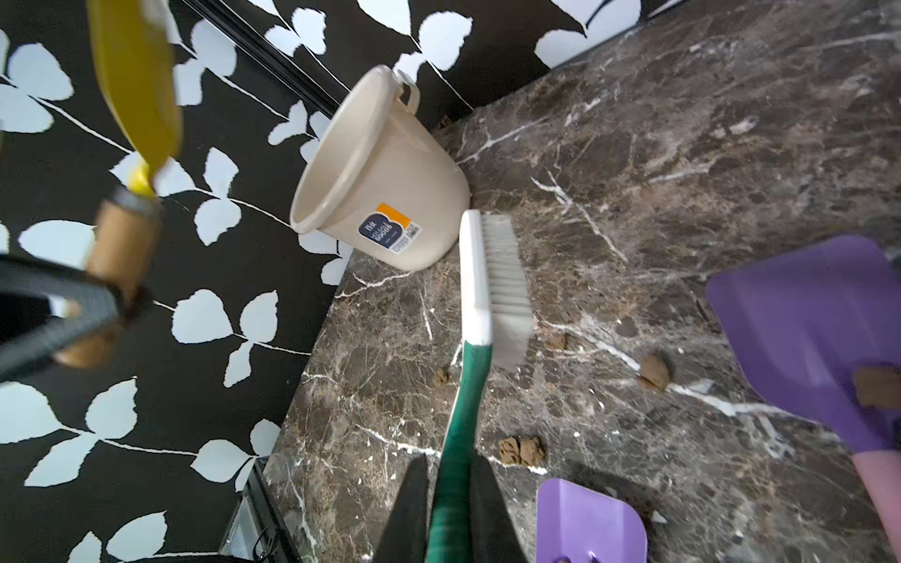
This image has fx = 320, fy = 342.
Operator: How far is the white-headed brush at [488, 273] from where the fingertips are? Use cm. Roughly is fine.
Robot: 8
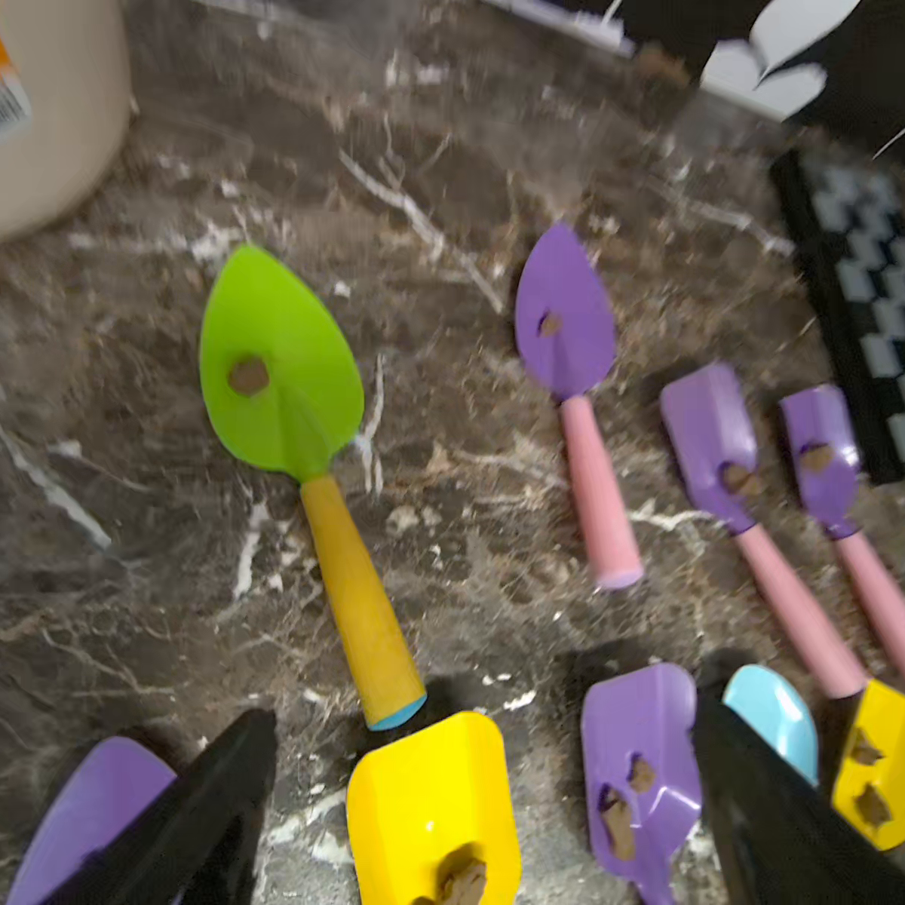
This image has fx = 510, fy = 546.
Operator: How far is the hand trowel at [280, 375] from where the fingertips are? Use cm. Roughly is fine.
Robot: 20
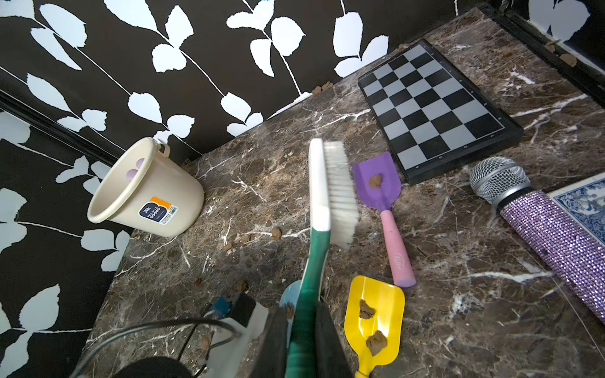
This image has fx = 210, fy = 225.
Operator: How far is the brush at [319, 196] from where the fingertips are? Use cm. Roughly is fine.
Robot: 6
